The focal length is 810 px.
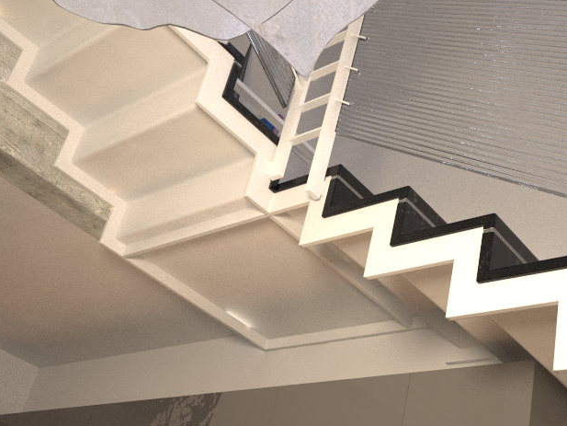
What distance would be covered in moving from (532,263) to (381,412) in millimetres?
975

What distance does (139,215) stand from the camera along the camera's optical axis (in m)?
3.23

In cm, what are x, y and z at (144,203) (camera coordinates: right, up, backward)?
(-55, 3, -326)

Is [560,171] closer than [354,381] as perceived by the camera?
Yes

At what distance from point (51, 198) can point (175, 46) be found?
2.90ft

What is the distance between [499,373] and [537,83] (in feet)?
2.86

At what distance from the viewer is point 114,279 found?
3.77 metres

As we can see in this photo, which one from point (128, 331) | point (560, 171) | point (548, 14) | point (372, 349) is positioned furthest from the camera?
point (128, 331)

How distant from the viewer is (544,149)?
6.54 ft

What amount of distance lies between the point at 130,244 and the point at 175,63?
82 cm

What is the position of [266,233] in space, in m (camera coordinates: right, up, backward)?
(-0.06, -0.07, -2.97)

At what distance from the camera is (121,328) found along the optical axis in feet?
14.0

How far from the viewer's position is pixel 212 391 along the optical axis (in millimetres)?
3889

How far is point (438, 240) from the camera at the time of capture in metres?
2.14

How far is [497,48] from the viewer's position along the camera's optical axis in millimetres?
2327

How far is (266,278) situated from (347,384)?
632 mm

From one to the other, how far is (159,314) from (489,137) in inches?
90.0

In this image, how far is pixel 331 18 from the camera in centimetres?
83

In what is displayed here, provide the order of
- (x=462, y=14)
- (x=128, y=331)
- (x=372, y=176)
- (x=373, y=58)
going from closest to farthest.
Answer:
(x=462, y=14) < (x=373, y=58) < (x=372, y=176) < (x=128, y=331)

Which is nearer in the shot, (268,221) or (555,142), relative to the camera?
(555,142)

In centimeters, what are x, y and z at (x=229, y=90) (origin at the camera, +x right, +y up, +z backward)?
(-18, 40, -272)

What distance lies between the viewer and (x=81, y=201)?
323cm
